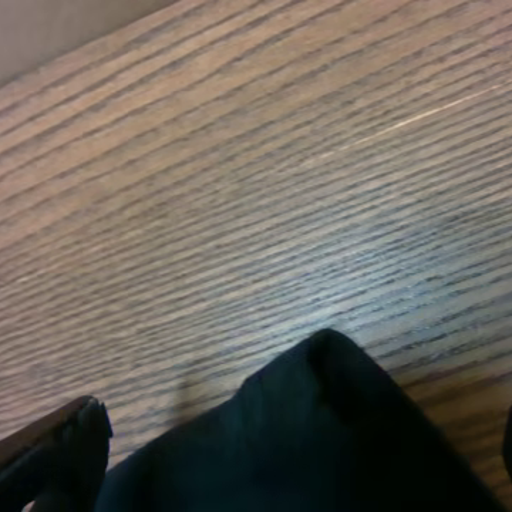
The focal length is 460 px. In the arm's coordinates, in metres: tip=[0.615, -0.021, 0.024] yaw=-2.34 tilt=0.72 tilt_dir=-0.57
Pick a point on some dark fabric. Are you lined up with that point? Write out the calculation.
Dark fabric: pixel (320, 441)
Going straight down, the gripper lands at: (321, 416)
Gap right in the image ~ 0.000 m
Gap up in the image ~ -0.006 m
Image right, in the arm's axes = (cos(yaw), sin(yaw)) = (cos(-2.34), sin(-2.34)) = (-0.696, -0.718)
Image up, in the arm's axes = (-sin(yaw), cos(yaw)) = (0.718, -0.696)
Move = gap right * image right + gap up * image up = 0.000 * (-0.696, -0.718) + (-0.006) * (0.718, -0.696) = (-0.004, 0.004) m
Goal = tip + move = (0.615, -0.021) + (-0.004, 0.004) = (0.611, -0.017) m
Length of the move = sqrt((-0.004)**2 + 0.004**2) = 0.006 m
Lined up (within 0.02 m)? 0.006 < 0.02, so yes
